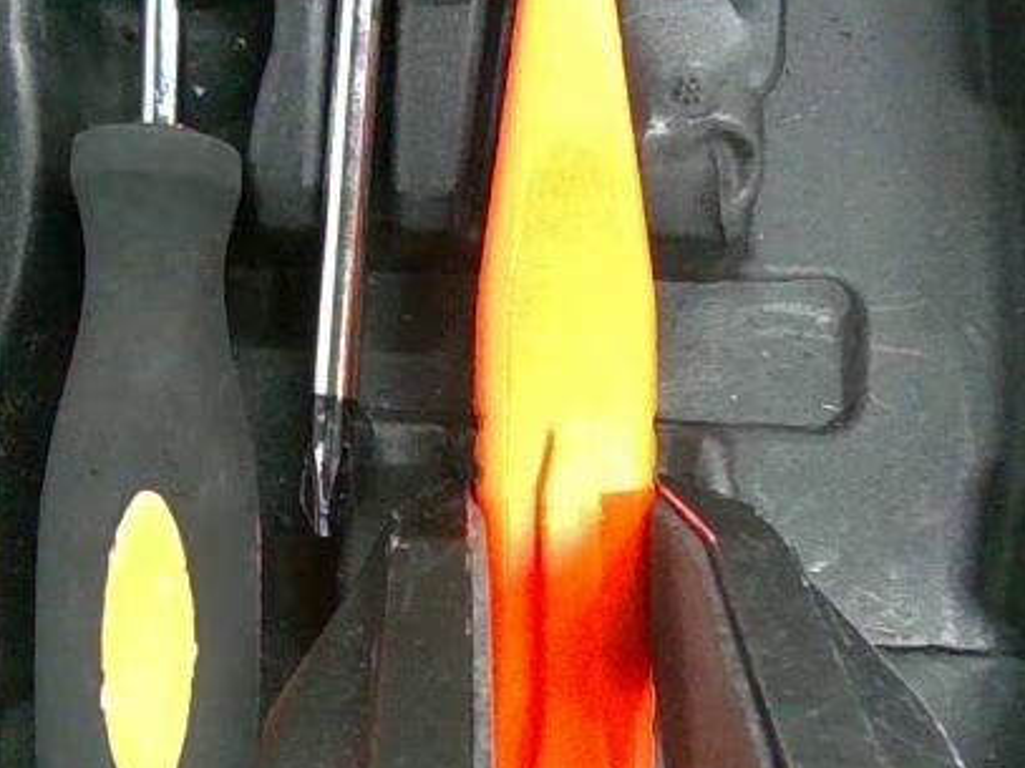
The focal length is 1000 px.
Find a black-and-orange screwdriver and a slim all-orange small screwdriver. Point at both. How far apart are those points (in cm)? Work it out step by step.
Black-and-orange screwdriver: pixel (142, 610), depth ≈ 9.9 cm
Slim all-orange small screwdriver: pixel (562, 305), depth ≈ 9.1 cm
Offset in the image plane ≈ 5.0 cm
Depth offset = 9.9 − 9.1 = 0.8 cm
Straight-line distance = √(offset in the image plane² + depth offset²) = √(5.0² + 0.8²) = 5.1 cm
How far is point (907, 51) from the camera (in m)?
0.121
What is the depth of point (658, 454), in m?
0.110
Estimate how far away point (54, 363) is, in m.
0.113
